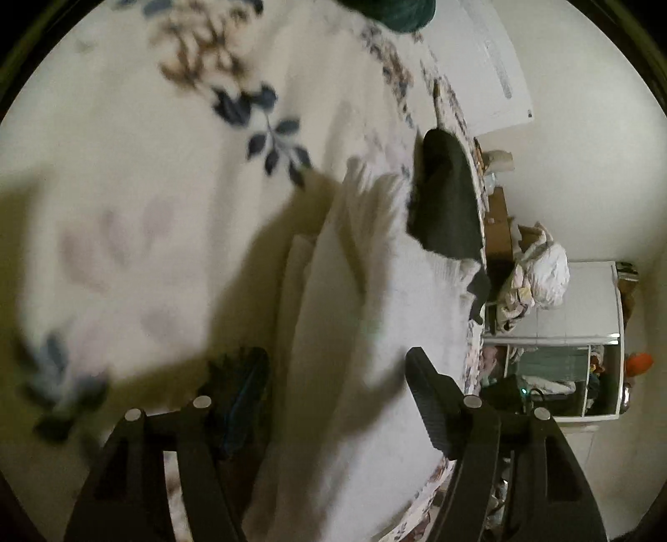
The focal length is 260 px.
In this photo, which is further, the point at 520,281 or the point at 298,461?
the point at 520,281

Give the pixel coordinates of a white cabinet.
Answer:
(583, 300)

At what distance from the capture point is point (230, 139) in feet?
0.352

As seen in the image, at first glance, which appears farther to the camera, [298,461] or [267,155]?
[267,155]

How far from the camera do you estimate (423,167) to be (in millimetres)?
344

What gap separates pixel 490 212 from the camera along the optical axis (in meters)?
1.531

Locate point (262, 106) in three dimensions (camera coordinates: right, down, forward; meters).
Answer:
(-0.045, -0.107, 0.122)

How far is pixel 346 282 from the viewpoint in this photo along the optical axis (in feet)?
0.418

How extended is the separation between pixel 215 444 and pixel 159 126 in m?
0.127

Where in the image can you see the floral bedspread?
[125,174]

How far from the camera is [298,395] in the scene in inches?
4.46

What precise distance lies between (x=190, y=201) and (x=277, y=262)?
5.7cm

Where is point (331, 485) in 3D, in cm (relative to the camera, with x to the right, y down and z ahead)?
(-0.3, 9.7, 9.6)

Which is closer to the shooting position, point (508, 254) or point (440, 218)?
point (440, 218)

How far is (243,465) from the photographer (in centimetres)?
11.0

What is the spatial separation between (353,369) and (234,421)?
0.057m

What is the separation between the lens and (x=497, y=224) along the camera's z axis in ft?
4.853

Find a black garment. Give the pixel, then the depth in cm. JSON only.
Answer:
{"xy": [448, 200], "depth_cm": 30.4}

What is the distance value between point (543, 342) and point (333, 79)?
8.562 ft

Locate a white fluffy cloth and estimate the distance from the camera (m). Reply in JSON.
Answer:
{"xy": [375, 317], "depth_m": 0.117}

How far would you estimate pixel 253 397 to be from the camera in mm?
91
